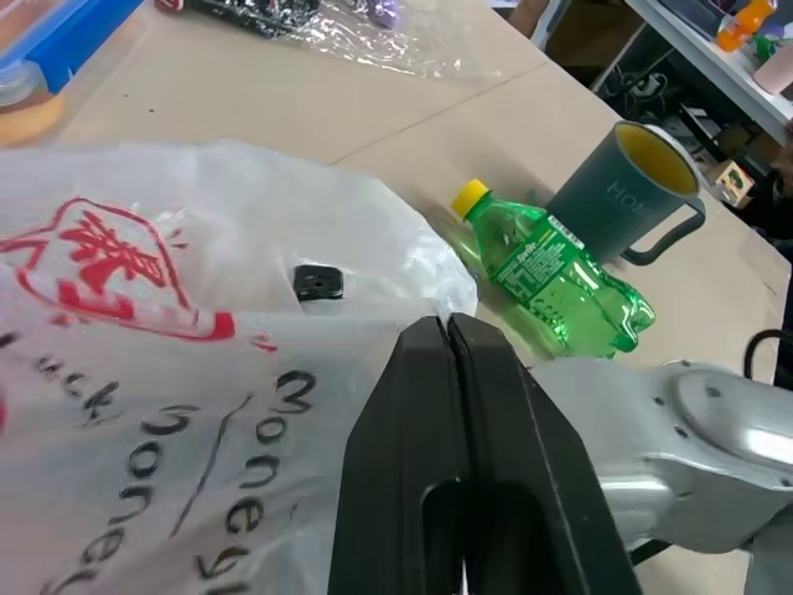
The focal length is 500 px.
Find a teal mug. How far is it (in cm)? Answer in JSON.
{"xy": [635, 180], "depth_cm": 33.1}
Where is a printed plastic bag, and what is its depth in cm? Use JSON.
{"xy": [130, 496], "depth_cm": 9.5}
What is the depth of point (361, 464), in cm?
6.5
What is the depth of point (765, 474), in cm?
16.1
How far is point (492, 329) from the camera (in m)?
0.09
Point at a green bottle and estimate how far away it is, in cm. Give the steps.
Pixel: (587, 315)
Endpoints: (457, 200), (626, 351)
Size in the image = √((626 - 457)² + (351 - 200)²) = 227 px
Physical size ≈ 14.9 cm
Distance = focal length × physical size / size in the image = 500 × 14.9 / 227 = 32.8 cm
